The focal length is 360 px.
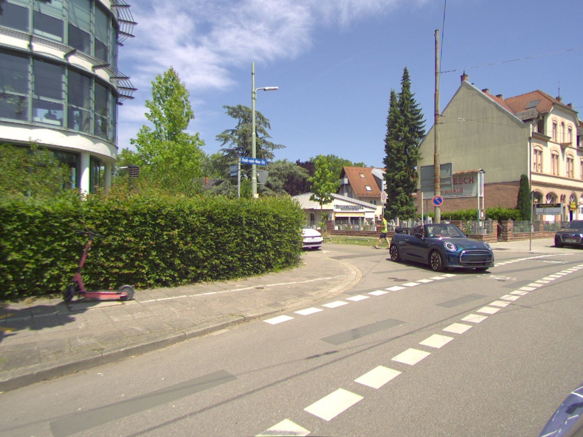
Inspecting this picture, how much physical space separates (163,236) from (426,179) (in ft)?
58.0

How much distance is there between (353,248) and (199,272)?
11.0 metres

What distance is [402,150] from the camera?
140 feet

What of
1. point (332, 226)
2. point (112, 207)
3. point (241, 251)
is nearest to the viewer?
point (112, 207)

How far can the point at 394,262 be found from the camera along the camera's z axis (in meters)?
12.6

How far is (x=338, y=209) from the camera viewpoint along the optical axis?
122 ft

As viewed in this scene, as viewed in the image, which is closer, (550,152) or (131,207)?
(131,207)

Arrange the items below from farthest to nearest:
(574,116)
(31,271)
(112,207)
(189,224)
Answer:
(574,116) → (189,224) → (112,207) → (31,271)

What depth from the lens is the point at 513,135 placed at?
34.8m

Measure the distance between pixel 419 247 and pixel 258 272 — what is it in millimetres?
5357

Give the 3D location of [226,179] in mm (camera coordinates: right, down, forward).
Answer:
(-12677, -7350, 70284)

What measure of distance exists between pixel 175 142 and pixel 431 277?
48.7ft

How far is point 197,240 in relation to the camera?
26.0 ft

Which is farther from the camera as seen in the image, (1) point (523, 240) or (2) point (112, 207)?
(1) point (523, 240)

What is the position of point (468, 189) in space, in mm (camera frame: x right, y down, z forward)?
(11800, -1838, 24154)

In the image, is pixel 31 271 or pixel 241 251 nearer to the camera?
pixel 31 271

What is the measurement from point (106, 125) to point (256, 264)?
35.6ft

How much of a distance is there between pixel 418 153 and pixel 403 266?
111 ft

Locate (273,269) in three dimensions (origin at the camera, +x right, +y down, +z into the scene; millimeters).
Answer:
(-483, 1334, 9895)

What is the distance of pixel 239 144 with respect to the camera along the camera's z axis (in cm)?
7547

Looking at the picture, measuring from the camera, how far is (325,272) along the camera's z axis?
991 cm

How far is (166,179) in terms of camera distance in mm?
13522

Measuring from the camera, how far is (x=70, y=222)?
6654 mm
